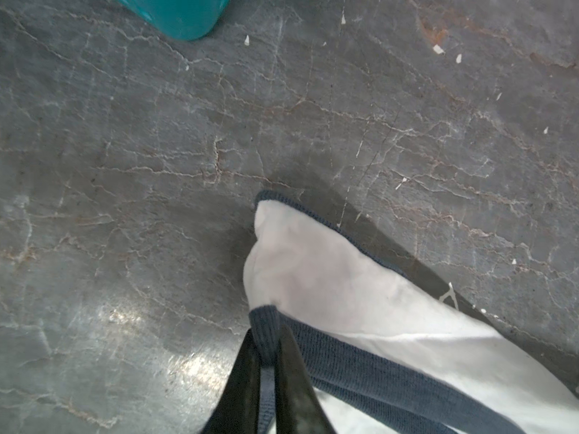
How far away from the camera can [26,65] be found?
0.095 meters

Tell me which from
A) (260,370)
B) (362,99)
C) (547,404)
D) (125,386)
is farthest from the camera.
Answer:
(547,404)

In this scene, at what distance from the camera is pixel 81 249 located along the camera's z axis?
0.101 metres

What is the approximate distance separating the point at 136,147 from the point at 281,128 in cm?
7.0

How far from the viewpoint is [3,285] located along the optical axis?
9.4 cm

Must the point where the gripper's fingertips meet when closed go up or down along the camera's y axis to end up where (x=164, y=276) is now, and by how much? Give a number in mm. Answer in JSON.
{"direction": "up", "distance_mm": 22}

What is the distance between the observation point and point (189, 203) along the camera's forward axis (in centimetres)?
11.3

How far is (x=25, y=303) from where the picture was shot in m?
0.096

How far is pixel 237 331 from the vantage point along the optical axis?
0.119 m

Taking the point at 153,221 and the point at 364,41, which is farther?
the point at 364,41

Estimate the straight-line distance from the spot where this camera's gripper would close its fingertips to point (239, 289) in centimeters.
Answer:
3.2

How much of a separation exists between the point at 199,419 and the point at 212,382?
1.7cm

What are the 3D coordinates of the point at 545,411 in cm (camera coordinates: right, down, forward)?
(14.8, 10.7, 15.9)

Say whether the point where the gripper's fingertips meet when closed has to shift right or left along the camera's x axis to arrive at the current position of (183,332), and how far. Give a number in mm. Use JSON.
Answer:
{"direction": "left", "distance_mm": 42}

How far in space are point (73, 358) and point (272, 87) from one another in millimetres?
151

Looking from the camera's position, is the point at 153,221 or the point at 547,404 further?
the point at 547,404

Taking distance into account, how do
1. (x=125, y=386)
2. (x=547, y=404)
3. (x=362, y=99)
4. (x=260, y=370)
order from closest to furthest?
(x=260, y=370), (x=125, y=386), (x=362, y=99), (x=547, y=404)

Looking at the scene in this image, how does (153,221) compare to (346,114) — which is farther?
(346,114)

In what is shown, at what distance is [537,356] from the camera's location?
0.535 ft

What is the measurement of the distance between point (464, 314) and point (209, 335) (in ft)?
0.467

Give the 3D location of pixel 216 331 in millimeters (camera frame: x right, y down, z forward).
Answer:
(-36, 52, 116)

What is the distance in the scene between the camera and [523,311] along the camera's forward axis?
0.161 m

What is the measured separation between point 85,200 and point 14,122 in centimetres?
4.3

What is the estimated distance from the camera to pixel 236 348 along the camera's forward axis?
11.9cm

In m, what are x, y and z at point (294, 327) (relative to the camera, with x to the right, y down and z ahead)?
(0.002, 0.051, 0.121)

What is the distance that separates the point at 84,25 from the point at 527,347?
0.289m

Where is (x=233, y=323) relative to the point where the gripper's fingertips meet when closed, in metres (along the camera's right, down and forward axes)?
(-0.019, 0.001, 0.023)
